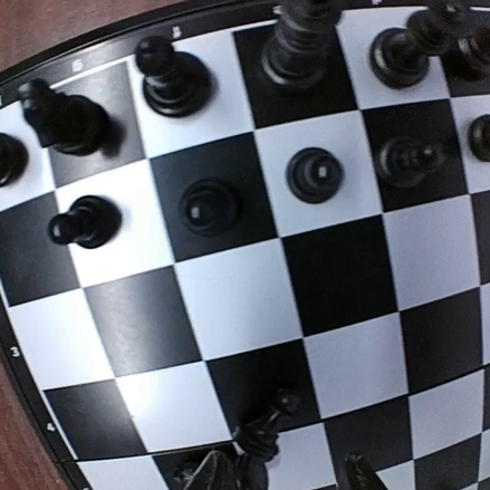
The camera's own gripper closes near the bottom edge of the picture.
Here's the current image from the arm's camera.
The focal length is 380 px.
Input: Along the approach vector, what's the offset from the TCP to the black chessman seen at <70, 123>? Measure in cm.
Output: 2.9 centimetres
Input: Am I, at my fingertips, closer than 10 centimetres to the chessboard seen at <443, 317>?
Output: yes
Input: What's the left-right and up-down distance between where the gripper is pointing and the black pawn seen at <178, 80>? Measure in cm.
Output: left: 2.6 centimetres, then up: 9.5 centimetres
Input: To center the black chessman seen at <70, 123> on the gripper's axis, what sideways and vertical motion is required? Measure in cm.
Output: left: 5.6 centimetres, then up: 8.7 centimetres
